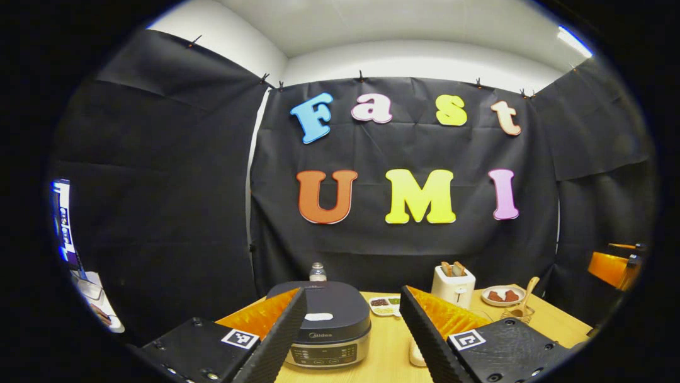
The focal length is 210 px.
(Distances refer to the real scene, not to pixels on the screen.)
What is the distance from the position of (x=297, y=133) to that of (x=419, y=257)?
3.136 feet

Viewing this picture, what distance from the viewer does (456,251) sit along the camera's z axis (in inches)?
29.66

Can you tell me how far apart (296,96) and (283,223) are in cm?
87.8

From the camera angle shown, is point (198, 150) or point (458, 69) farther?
point (458, 69)

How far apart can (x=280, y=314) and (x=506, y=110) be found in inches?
53.37

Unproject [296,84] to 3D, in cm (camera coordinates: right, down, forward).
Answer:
(-31.4, -83.4, 117.5)

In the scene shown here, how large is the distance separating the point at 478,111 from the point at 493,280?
3.376 feet

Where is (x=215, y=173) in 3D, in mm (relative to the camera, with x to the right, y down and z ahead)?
(-595, -105, 819)

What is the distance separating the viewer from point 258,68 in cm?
110.3

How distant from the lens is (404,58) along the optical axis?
1.08m

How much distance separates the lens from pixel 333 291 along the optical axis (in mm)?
393

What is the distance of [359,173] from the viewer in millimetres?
949

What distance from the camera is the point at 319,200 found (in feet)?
3.16

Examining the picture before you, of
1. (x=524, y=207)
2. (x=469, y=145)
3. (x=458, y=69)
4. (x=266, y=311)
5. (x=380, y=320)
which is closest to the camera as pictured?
(x=266, y=311)

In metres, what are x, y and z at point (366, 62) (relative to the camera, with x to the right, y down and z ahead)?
(0.153, -1.036, 1.126)

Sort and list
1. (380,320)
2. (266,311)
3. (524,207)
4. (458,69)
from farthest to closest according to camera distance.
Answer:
(458,69), (524,207), (380,320), (266,311)

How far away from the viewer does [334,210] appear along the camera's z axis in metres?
0.94

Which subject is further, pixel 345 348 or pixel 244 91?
pixel 244 91

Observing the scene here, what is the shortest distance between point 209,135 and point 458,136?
1.22 meters

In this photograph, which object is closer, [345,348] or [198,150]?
[345,348]

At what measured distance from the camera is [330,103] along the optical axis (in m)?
1.07

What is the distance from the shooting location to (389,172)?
36.11 inches

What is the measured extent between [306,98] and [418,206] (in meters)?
0.96
